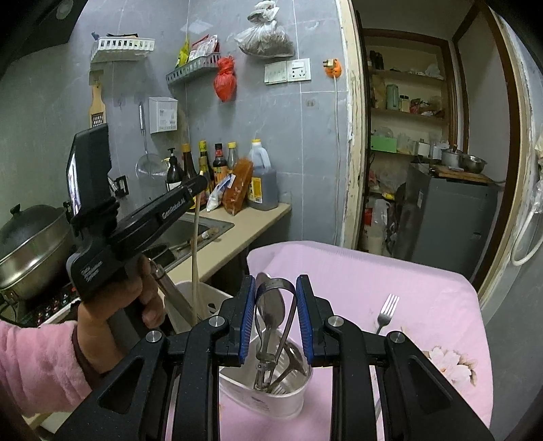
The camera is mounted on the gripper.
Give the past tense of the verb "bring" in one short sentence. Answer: The past tense of "bring" is "brought".
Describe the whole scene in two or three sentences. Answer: This is a home kitchen with grey tiled walls and a covered table in the foreground. A container of utensils stands on the table, while bottles line the counter behind it. A doorway at the back opens onto shelves and a grey appliance with pots on top.
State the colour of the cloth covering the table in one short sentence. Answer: The tablecloth is pink.
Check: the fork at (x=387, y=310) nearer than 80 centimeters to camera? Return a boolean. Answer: True
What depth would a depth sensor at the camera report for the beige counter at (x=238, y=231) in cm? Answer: 61.8
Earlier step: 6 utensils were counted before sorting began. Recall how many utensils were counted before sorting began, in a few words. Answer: 6 utensils
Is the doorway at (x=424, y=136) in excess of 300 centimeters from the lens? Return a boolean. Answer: False
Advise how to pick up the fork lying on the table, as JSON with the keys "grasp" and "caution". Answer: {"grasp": "Pinch the handle from above and lift it straight up.", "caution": "Keep clear of the tines and avoid snagging the surface underneath."}
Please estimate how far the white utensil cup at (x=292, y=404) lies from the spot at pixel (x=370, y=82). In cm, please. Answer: 205.8
